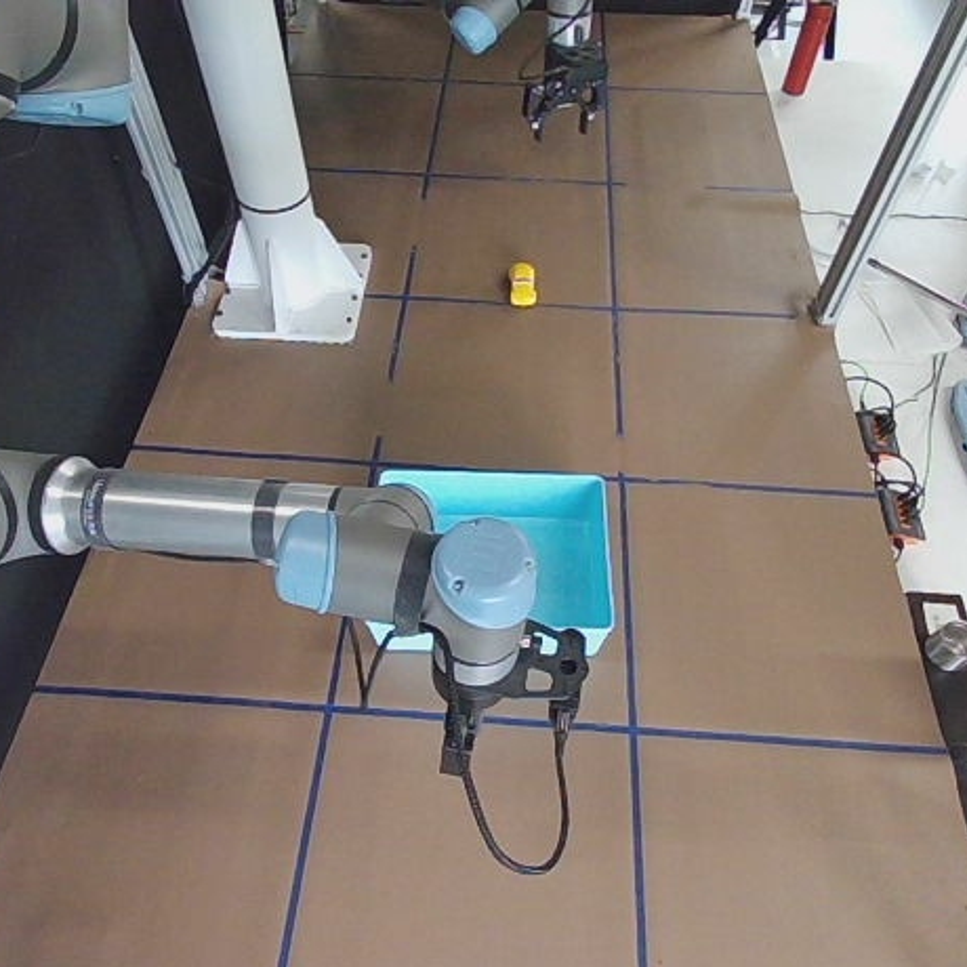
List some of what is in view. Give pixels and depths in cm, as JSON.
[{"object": "yellow beetle toy car", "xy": [522, 274], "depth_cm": 147.5}, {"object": "aluminium frame post", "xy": [961, 32], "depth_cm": 101.8}, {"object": "red fire extinguisher", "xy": [797, 78], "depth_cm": 208.6}, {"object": "silver metal cup", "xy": [949, 646], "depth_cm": 108.3}]
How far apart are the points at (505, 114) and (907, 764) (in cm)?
159.6
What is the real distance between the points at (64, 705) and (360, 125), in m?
1.420
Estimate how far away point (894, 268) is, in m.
1.689
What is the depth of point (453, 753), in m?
0.697
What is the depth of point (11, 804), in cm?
95.6
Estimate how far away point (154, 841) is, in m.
0.932
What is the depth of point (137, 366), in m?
1.495
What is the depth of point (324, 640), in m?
1.077
